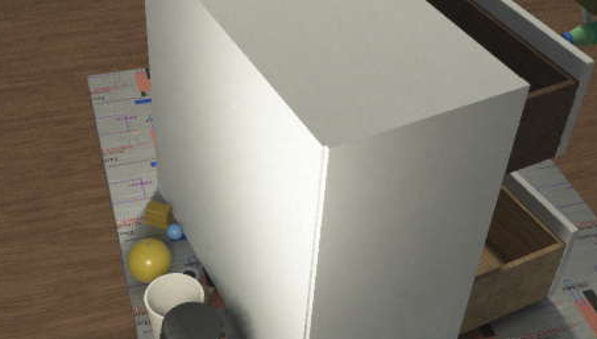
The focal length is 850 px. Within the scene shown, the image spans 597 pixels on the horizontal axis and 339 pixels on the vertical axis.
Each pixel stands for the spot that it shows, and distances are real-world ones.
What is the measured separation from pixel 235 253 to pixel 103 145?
467 mm

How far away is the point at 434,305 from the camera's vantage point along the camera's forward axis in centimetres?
108.9

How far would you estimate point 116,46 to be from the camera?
2.86m

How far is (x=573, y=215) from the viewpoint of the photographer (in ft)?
4.70

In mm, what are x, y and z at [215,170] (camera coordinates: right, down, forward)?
(-109, 2, 1113)

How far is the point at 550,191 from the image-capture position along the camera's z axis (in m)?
1.47

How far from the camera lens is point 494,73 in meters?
0.91

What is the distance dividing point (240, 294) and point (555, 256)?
44.2cm

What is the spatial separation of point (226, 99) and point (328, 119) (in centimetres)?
20.5

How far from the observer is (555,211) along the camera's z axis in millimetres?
1219

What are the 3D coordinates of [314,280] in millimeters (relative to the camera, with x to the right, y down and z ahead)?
(17, 119, 926)

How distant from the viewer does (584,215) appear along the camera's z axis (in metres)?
1.44

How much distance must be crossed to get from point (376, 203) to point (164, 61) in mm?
436

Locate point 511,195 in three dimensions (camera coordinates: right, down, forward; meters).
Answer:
(0.313, 0.038, 1.277)

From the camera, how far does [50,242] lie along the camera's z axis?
7.182ft

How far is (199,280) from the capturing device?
4.139 ft
